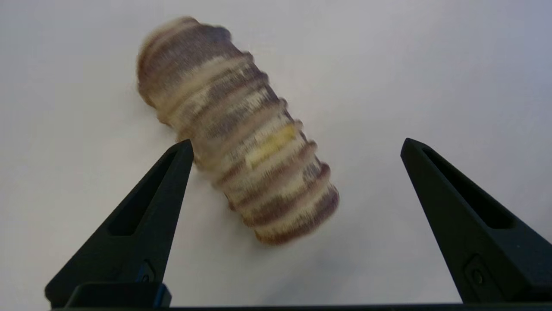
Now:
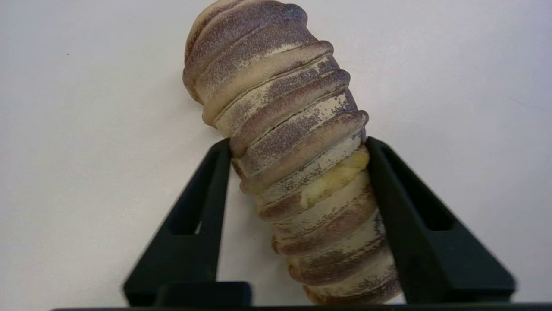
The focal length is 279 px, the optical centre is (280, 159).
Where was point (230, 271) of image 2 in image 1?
[190, 238]
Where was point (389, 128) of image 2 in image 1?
[303, 114]
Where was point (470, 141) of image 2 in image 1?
[364, 118]
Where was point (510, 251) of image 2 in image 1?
[400, 196]
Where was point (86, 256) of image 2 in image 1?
[64, 243]
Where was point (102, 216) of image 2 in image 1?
[75, 208]
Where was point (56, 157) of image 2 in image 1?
[26, 164]
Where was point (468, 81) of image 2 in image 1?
[359, 74]
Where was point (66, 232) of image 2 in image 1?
[43, 226]
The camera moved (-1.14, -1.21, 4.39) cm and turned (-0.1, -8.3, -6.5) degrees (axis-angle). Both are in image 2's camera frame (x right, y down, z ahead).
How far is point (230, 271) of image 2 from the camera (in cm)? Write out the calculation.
In image 1: (190, 238)
Lens distortion: small
Corrected for the turn = (190, 238) rotated by (0.1, 8.3, 6.5) degrees = (225, 227)
Shift in y = 227 - 271 = -44 px
Pixels from centre = 227 - 159 = 68 px
Depth = (focal length × move down - pixels from centre × move ahead) / shift = (279 × (-1.21) - 68 × 4.39) / (-44) = (-337.59 - 298.52) / (-44) = -636.11 / (-44) = 14.5 cm
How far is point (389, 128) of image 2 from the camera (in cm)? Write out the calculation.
In image 1: (303, 114)
Lens distortion: small
Corrected for the turn = (303, 114) rotated by (0.1, 8.3, 6.5) degrees = (350, 118)
Shift in x = 350 - 389 = -39 px
Pixels from centre = 350 - 280 = 70 px
Depth = (focal length × move right - pixels from centre × move ahead) / shift = (279 × (-1.14) - 70 × 4.39) / (-39) = (-318.06 - 307.3) / (-39) = -625.36 / (-39) = 16.0 cm
